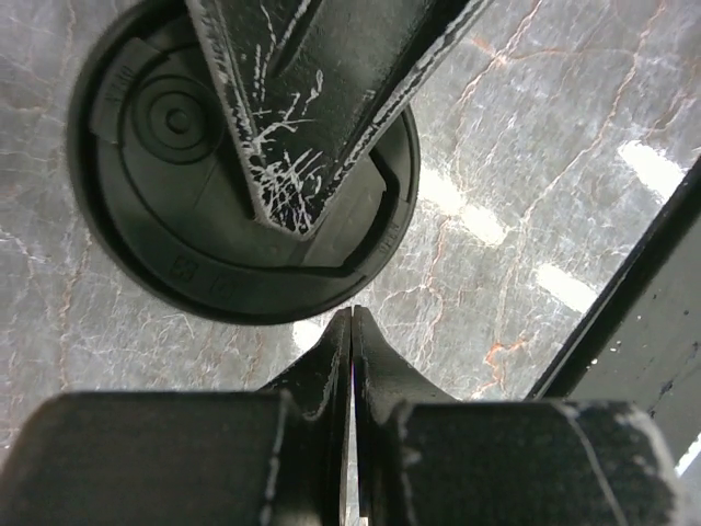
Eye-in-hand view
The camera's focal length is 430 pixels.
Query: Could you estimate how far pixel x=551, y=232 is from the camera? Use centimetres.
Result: 24.2 cm.
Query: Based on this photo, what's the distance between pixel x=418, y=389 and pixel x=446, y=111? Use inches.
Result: 6.6 in.
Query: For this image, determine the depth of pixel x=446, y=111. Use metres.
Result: 0.213 m.
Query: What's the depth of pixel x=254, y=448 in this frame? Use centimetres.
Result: 3.2 cm.
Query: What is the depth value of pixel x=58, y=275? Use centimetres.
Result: 19.2 cm.
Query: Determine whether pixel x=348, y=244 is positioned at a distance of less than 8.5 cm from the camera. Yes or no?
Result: No.
